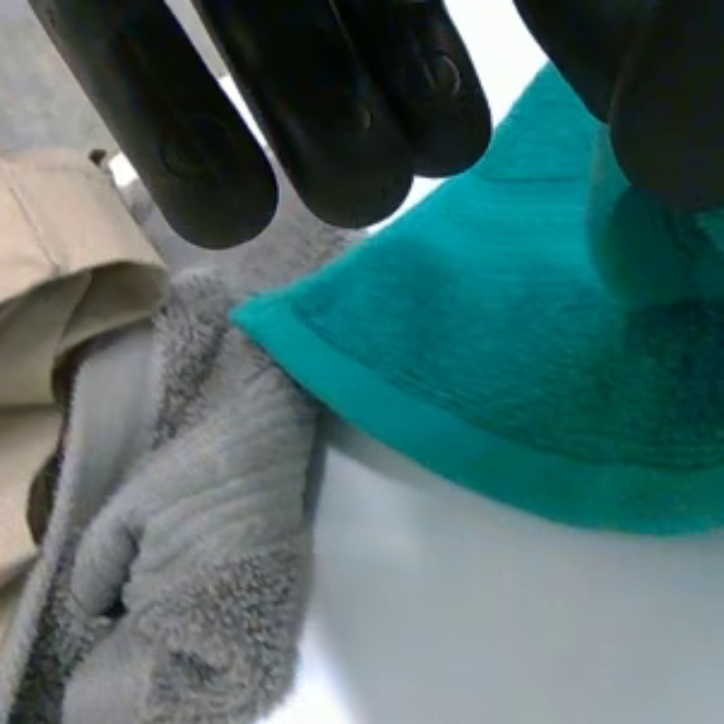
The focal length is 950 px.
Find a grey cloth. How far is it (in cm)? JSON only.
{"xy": [152, 641], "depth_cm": 18.7}
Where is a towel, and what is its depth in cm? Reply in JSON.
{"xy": [595, 357], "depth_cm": 21.2}
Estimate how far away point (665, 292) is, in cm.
20.6
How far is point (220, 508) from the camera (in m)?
0.198
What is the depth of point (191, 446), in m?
0.211
